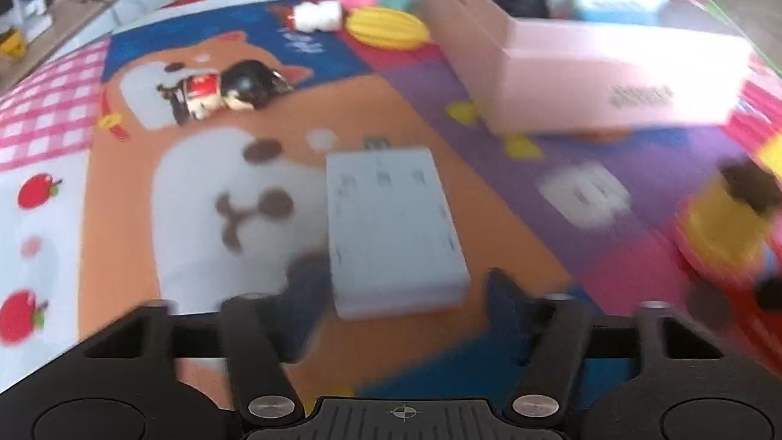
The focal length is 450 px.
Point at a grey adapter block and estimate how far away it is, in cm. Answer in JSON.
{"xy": [392, 222], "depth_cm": 15.2}
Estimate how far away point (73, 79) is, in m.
0.29
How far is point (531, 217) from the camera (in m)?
0.20
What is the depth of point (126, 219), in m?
0.19
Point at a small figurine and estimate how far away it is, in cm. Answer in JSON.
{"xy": [222, 91], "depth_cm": 24.6}
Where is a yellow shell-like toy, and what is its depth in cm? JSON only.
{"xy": [386, 27], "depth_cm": 32.4}
